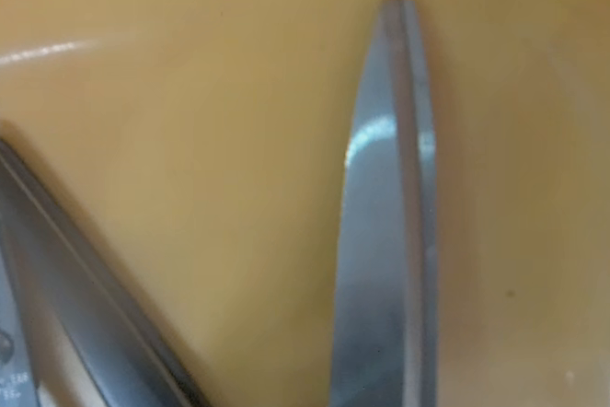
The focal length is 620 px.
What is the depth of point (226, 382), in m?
0.103
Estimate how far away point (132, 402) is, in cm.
9.9
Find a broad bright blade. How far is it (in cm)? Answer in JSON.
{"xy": [386, 268], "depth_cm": 8.8}
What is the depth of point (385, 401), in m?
0.088
